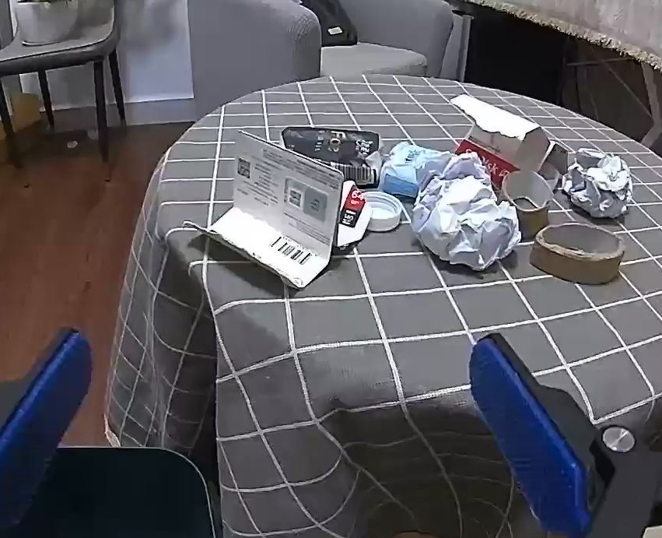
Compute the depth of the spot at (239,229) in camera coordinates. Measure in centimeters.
26.9 centimetres
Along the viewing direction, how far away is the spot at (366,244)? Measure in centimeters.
27.4 centimetres
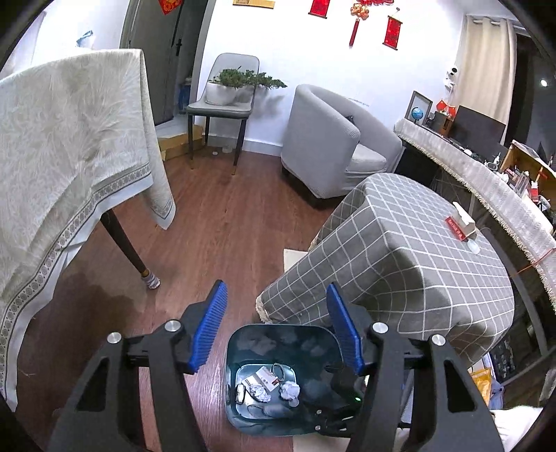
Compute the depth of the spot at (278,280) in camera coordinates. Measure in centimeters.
50.8 centimetres
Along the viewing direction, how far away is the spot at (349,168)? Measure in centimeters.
106.9 centimetres
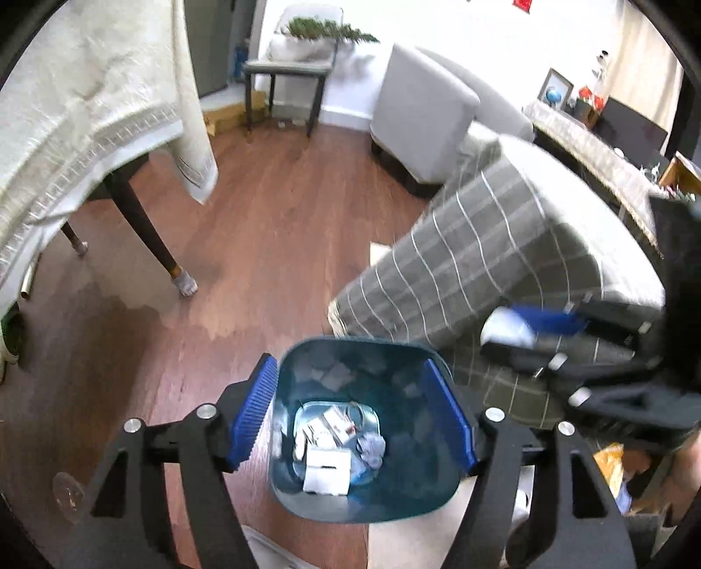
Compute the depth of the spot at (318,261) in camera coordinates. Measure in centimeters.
78.1 centimetres
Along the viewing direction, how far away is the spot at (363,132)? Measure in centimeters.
148.7 centimetres
